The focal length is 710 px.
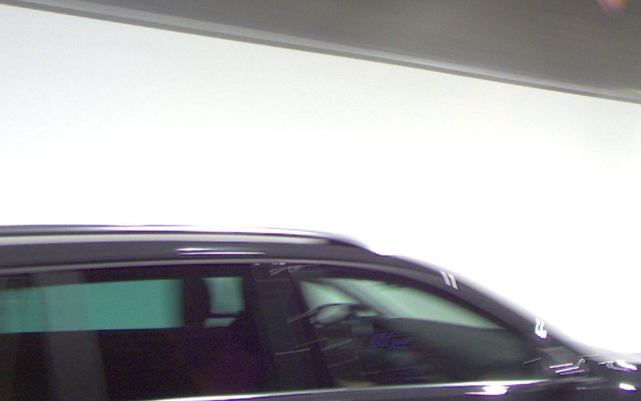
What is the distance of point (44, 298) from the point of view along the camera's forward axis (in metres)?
1.96

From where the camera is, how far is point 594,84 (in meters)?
8.11

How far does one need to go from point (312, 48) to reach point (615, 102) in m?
3.99

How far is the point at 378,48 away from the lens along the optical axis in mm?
6971

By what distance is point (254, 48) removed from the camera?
254 inches

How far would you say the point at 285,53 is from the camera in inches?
259

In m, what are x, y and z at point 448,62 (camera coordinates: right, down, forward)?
(1.35, -1.38, 7.33)

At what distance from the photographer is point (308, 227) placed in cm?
686

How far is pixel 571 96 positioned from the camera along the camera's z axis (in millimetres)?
8022

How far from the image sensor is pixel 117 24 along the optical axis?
596 cm

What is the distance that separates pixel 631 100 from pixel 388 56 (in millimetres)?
3443

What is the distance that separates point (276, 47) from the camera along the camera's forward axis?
653cm

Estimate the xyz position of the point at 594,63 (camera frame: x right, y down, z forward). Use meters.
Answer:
(3.19, -1.52, 8.03)

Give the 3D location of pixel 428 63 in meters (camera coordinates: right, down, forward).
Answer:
(1.11, -1.33, 7.15)
